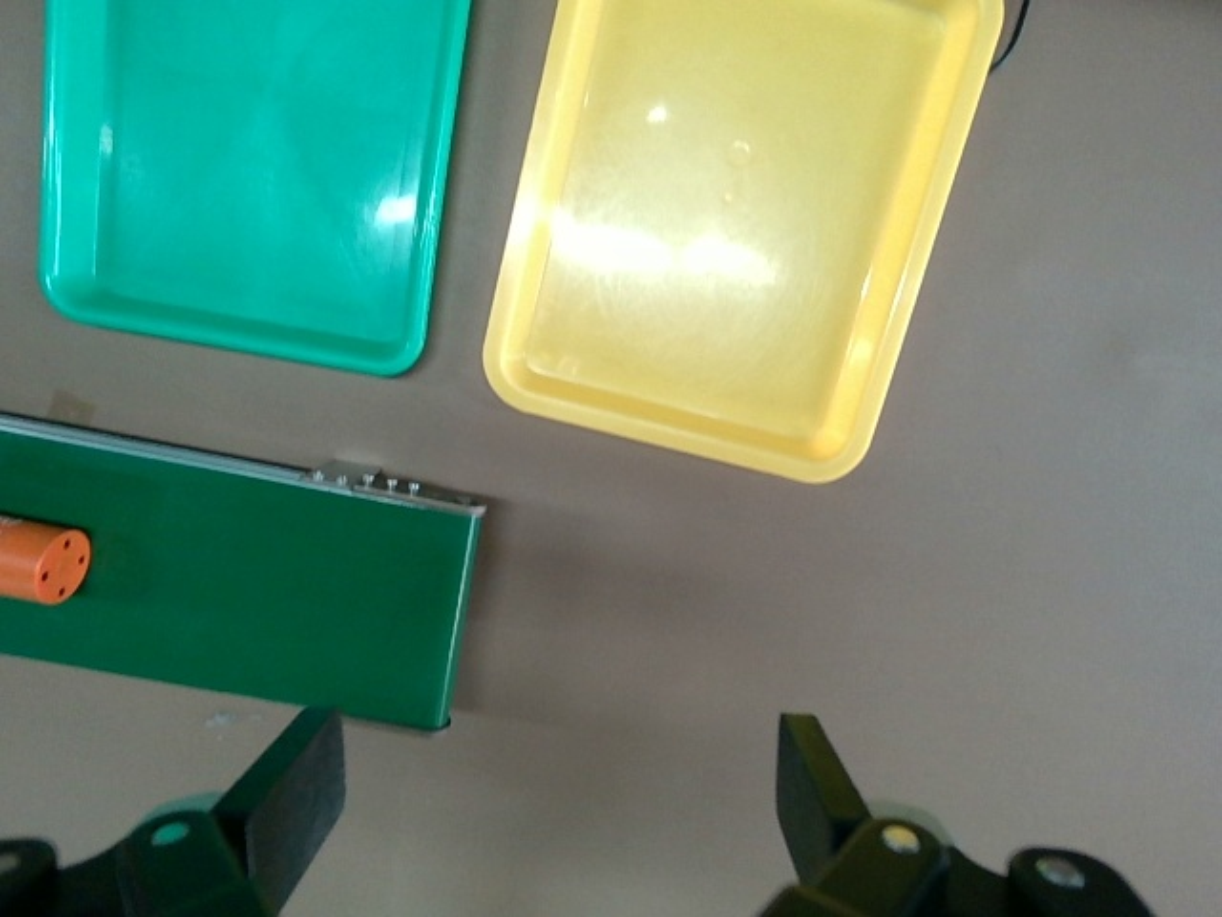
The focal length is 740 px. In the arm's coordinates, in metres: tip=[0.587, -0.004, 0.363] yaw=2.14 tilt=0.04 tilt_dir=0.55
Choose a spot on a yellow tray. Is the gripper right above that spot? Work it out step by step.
Yellow tray: pixel (739, 167)
Spot straight below the gripper: (595, 464)
Gap right in the picture ≈ 0.098 m
Gap up in the picture ≈ 0.199 m
Picture right, in the arm's axes = (cos(yaw), sin(yaw)) = (cos(2.14), sin(2.14)) = (-0.539, 0.842)
Picture up, in the arm's axes = (-sin(yaw), cos(yaw)) = (-0.842, -0.539)
Move = gap right × picture right + gap up × picture up = 0.098 × (-0.539, 0.842) + 0.199 × (-0.842, -0.539) = (-0.220, -0.025) m
New position = tip + move = (0.587, -0.004) + (-0.220, -0.025) = (0.367, -0.029) m
Distance to move = √((-0.220)² + (-0.025)²) = 0.221 m
Lined up (within 0.02 m)? 0.221 ≥ 0.02, so no
